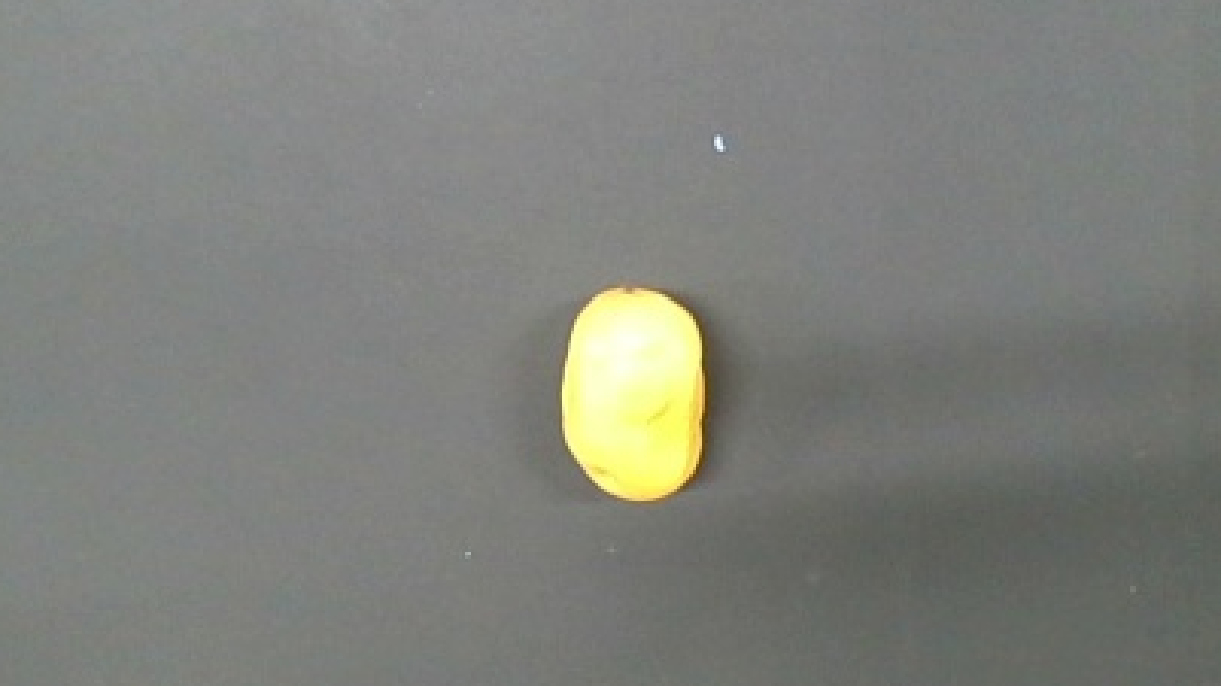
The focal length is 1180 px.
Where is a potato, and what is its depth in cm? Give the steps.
Pixel: (636, 396)
Edges: (633, 289), (633, 502)
Apparent size = 502 − 289 = 213 px
Physical size ≈ 9.0 cm
Depth = focal length × physical size / apparent size = 1180 × 9.0 / 213 = 49.9 cm
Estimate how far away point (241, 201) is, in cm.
52.2
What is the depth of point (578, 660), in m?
0.561
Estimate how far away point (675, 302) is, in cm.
52.5
